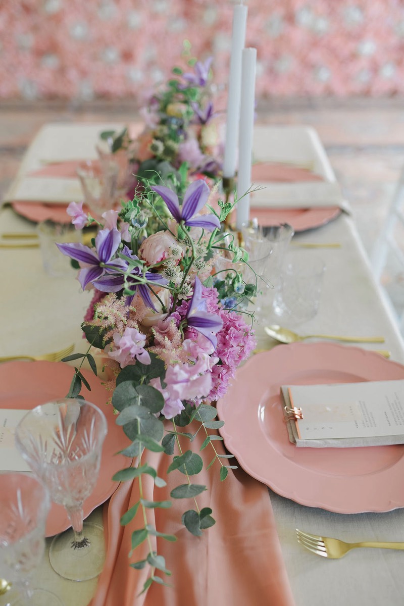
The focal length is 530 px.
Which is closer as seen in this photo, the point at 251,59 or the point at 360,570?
the point at 360,570

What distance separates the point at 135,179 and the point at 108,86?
11.4 feet

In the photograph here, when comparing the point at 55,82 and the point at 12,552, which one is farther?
the point at 55,82

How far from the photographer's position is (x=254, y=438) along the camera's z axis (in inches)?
34.9

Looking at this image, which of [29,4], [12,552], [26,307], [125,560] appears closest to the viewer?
[12,552]

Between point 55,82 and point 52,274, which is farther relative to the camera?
point 55,82

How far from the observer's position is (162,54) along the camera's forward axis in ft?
14.3

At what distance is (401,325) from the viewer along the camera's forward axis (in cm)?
205

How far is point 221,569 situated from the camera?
2.38 ft

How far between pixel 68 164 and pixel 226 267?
3.49ft

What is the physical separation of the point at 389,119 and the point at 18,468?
14.4ft

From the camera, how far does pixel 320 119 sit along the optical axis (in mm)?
4359

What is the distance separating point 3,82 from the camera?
4430 millimetres

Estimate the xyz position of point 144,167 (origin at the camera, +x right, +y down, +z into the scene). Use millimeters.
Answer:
(-148, -346, 1367)

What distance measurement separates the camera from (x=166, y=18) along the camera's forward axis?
4195mm

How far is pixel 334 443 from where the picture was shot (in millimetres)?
875

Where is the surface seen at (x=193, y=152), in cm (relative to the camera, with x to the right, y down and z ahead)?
(-2, -39, 140)

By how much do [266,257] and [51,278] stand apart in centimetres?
59

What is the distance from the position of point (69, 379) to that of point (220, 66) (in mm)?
3986

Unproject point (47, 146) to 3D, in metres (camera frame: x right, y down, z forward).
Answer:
(-0.57, -0.58, 1.96)

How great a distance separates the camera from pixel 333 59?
4.47 metres

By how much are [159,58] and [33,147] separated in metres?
2.81

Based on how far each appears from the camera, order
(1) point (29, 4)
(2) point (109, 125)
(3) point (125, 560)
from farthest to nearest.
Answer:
(1) point (29, 4) > (2) point (109, 125) > (3) point (125, 560)
